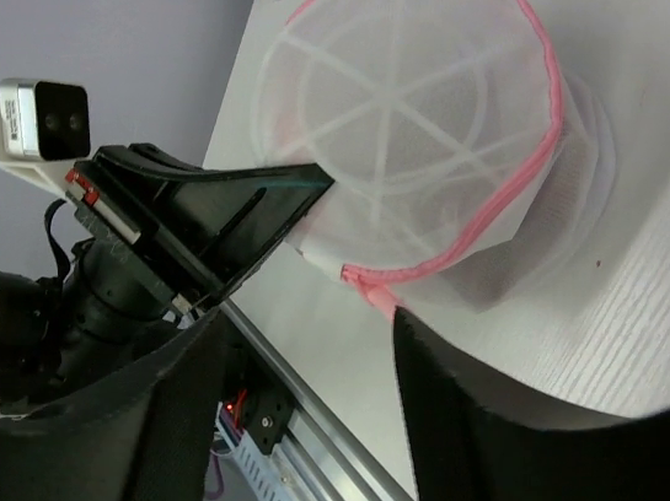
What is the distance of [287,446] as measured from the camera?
18.14 inches

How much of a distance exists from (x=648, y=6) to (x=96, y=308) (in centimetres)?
35.3

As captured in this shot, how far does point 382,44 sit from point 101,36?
1.687 ft

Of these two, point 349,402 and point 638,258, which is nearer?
point 638,258

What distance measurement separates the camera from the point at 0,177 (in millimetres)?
592

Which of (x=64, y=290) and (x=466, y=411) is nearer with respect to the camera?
(x=466, y=411)

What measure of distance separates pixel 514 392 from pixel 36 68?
2.209 feet

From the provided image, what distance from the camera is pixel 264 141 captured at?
25.0 centimetres

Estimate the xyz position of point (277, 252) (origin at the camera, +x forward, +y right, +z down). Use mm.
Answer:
(521, -63, 2)

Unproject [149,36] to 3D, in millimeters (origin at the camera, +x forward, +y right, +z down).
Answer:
(629, -249, -287)

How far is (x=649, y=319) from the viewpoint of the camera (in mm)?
257

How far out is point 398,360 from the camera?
14.5cm

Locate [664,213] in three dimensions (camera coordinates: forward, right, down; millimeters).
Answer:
(258, 173, -20)

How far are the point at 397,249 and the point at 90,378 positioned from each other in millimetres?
201

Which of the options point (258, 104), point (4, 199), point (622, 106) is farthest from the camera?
point (4, 199)

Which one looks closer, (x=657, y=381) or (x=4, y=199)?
(x=657, y=381)

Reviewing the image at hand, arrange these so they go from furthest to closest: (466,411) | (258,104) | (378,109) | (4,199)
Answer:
(4,199), (258,104), (378,109), (466,411)

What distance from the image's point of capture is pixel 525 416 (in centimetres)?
7.1

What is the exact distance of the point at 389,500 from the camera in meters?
0.365

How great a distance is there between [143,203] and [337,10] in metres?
0.139

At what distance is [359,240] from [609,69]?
0.613ft

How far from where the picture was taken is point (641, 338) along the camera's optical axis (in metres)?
0.259

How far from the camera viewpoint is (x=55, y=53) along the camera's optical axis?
1.884ft
